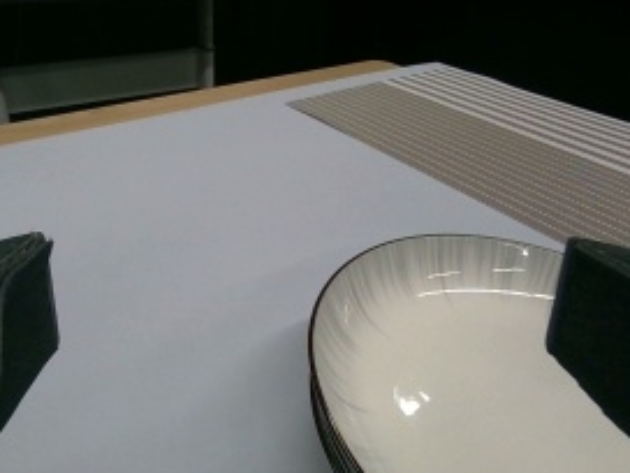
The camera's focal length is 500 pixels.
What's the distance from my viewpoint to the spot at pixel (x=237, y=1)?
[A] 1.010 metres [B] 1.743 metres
B

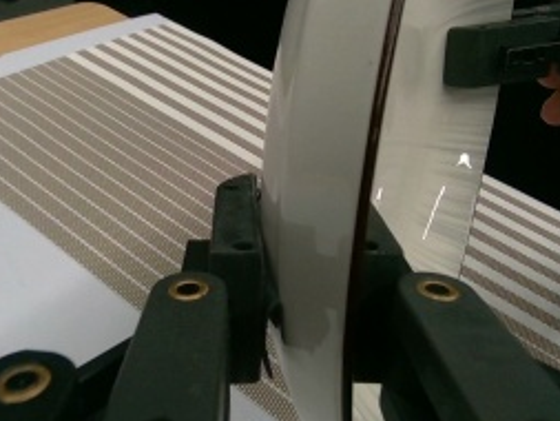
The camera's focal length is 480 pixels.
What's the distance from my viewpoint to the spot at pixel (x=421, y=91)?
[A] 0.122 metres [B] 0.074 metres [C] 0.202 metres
C

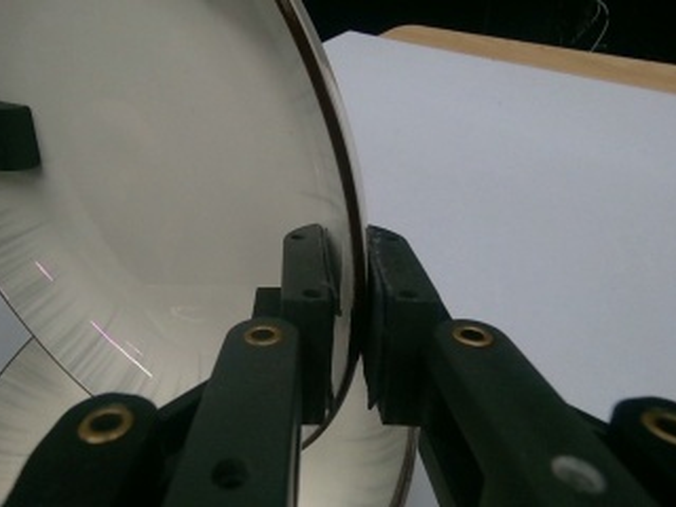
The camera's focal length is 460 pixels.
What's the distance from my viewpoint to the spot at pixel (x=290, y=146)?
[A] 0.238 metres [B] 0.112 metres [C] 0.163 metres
B

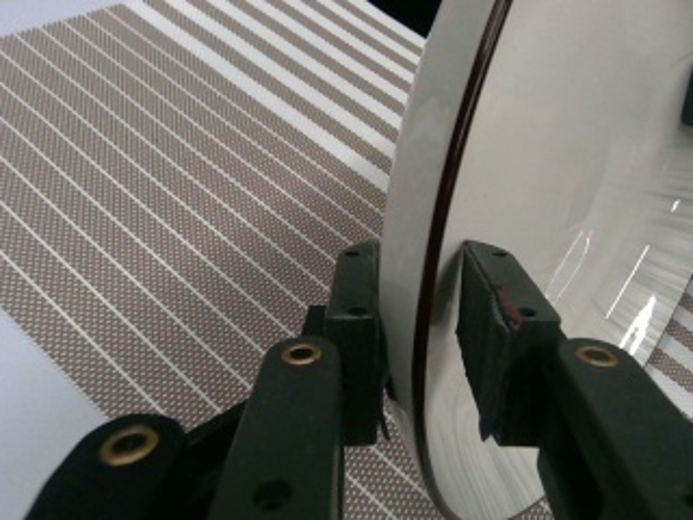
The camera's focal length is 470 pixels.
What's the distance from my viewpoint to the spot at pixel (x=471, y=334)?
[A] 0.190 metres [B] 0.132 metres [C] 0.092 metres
C

